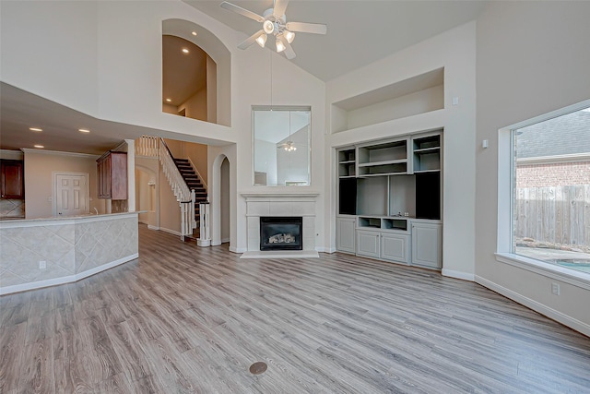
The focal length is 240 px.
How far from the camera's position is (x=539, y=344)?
2299 mm

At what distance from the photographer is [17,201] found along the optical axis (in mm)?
6316

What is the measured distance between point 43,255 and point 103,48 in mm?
3453

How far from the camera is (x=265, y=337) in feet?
7.93

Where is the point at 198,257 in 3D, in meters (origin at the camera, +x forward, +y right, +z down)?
(5.50, -2.24, 1.42)

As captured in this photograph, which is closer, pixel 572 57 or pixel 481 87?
pixel 572 57

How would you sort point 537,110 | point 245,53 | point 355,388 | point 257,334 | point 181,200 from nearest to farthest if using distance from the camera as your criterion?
point 355,388, point 257,334, point 537,110, point 245,53, point 181,200

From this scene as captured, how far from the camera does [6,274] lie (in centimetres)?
354

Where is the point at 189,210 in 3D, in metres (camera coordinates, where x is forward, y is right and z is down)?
(7.37, -3.29, 0.43)

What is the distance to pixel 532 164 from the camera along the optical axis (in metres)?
3.29

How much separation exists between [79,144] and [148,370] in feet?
19.3

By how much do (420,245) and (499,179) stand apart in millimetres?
1779

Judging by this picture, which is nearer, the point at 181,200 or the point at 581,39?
the point at 581,39

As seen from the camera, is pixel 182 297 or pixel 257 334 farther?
pixel 182 297

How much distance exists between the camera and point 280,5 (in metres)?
3.04

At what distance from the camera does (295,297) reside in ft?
11.0

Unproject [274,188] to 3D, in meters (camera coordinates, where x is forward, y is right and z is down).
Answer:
(6.02, -0.53, -0.21)

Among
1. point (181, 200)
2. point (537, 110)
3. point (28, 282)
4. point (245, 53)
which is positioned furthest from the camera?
point (181, 200)

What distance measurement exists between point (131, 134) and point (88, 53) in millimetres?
1557

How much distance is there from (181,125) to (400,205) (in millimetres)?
5083

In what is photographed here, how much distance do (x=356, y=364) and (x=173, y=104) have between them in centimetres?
1208

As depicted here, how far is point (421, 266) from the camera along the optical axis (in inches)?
186

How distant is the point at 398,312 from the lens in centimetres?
291
